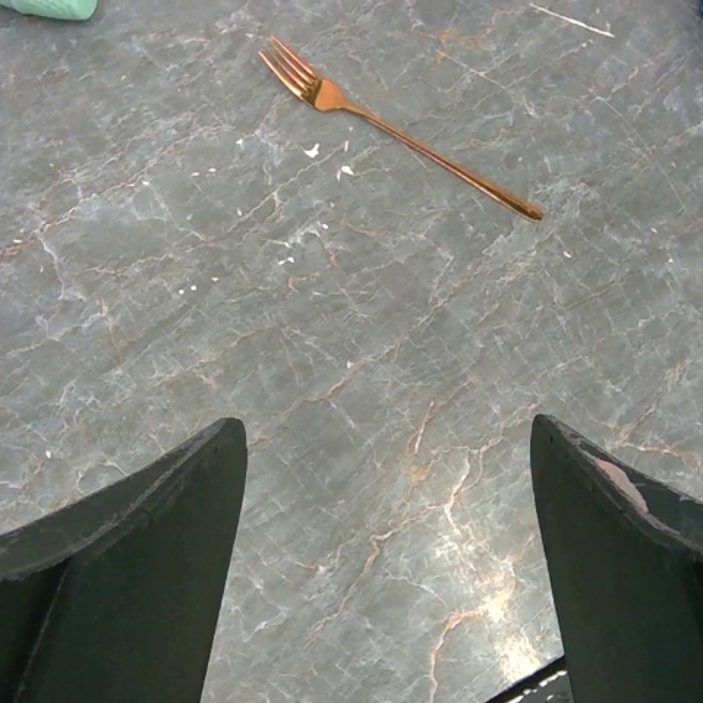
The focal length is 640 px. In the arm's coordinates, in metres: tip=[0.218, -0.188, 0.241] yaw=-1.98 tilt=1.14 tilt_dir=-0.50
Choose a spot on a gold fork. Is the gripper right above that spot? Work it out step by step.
Gold fork: at (308, 84)
Where the gripper would land: (313, 481)
Gap right in the image: about -0.010 m
Gap up in the image: about 0.257 m
Image right, in the arm's axes = (cos(yaw), sin(yaw)) = (cos(-1.98), sin(-1.98)) = (-0.398, -0.917)
Image up, in the arm's axes = (-sin(yaw), cos(yaw)) = (0.917, -0.398)
Move = gap right * image right + gap up * image up = -0.010 * (-0.398, -0.917) + 0.257 * (0.917, -0.398) = (0.240, -0.093) m
New position = tip + move = (0.218, -0.188) + (0.240, -0.093) = (0.458, -0.281) m
Length of the move = sqrt(0.240^2 + (-0.093)^2) = 0.257 m
Lined up (within 0.02 m)? 0.257 >= 0.02, so no
